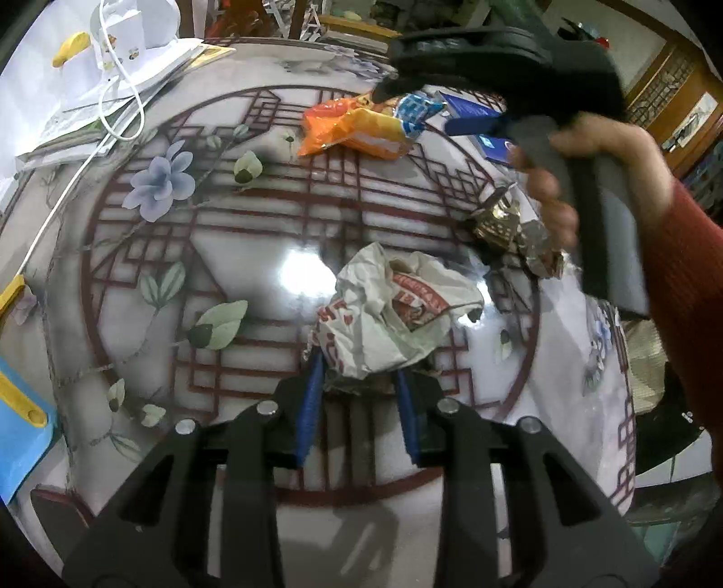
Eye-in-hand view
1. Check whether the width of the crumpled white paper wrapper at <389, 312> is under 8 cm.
Yep
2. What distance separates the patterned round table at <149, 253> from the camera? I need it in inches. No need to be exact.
6 in
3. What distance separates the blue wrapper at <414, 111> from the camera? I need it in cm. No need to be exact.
21 cm
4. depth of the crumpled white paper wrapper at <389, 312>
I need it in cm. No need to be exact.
10 cm
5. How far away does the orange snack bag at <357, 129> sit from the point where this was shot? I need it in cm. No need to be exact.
23 cm
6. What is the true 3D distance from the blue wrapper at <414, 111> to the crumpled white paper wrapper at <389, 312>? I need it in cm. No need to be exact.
21 cm
